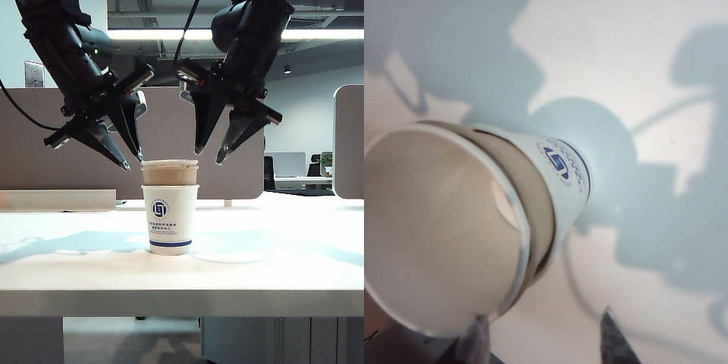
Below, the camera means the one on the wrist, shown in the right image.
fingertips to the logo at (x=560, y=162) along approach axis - 74mm
